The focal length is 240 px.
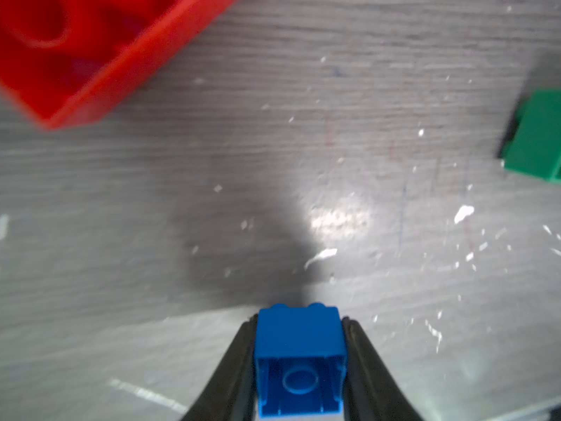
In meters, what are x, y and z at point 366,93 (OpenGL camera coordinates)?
(0.031, 0.039, -0.081)

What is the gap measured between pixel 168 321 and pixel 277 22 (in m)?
0.114

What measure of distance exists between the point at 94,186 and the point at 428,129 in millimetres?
123

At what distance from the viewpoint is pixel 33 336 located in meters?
0.098

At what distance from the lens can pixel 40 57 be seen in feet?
0.179

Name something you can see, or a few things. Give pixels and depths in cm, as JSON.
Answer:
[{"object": "small blue brick", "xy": [299, 338], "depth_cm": 8.1}, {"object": "red brick", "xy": [63, 47], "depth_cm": 5.2}]

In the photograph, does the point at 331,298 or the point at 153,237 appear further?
the point at 331,298

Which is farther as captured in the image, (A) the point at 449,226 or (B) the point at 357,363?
(A) the point at 449,226

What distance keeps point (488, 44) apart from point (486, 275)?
11.2 cm

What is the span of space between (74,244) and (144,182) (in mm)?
33

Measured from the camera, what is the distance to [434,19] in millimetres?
75

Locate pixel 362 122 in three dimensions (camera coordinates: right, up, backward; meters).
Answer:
(0.031, 0.031, -0.085)

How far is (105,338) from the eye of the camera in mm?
104

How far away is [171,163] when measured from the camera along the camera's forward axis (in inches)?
3.20

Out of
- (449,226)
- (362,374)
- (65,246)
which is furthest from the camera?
(449,226)

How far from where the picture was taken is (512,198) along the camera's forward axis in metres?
0.110

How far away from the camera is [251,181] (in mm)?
88

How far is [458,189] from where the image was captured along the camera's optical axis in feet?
0.338
